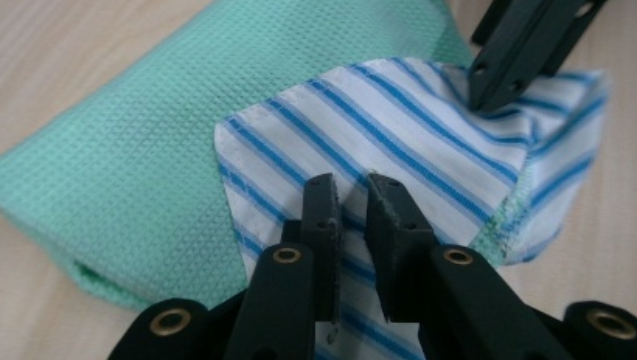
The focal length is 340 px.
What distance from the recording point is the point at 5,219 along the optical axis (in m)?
0.117

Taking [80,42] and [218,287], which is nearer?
[218,287]

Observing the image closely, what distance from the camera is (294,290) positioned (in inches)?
2.43

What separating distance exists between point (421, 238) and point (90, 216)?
0.296ft

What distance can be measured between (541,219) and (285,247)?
0.330ft

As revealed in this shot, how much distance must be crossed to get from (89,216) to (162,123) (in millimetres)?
36

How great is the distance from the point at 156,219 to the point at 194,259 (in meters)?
0.017

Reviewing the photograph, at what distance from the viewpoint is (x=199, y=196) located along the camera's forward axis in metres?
0.103

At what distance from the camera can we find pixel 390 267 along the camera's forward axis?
0.075 meters

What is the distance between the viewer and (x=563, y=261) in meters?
0.118

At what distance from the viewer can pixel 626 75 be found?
148 mm

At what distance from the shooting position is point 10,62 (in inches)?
5.69

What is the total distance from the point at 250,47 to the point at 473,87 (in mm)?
83

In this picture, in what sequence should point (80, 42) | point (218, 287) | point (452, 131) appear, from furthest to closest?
point (80, 42), point (452, 131), point (218, 287)

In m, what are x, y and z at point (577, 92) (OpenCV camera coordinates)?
(0.101, -0.034, 0.129)

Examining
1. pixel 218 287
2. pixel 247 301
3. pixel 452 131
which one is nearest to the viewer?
pixel 247 301

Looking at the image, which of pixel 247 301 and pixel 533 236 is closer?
pixel 247 301

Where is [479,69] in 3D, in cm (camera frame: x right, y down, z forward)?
(6.1, -4.2, 12.8)

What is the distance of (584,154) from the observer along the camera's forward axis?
12.3 centimetres

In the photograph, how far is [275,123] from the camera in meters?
0.115

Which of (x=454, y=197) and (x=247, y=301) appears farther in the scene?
(x=454, y=197)

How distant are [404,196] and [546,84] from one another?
0.313 feet

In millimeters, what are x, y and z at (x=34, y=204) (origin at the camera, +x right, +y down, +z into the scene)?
(-80, 7, 95)
